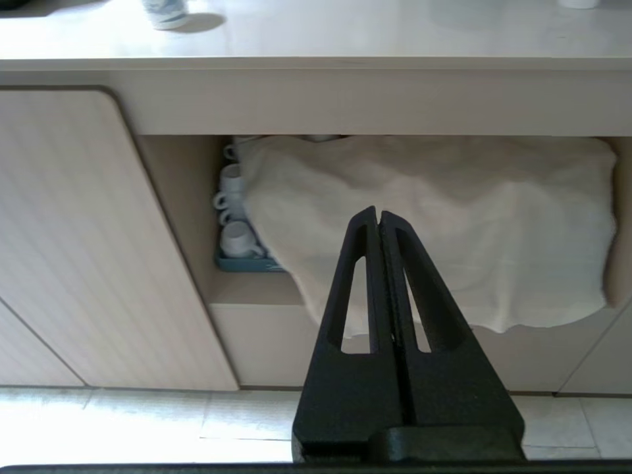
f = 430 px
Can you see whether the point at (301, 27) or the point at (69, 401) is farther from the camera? The point at (69, 401).
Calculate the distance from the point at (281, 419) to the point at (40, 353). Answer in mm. 589 mm.
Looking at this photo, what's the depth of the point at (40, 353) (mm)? 1037 mm.
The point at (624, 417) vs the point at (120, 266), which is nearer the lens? The point at (120, 266).
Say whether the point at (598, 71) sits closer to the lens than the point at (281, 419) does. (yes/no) Yes.
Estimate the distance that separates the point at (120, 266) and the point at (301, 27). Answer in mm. 504 mm.
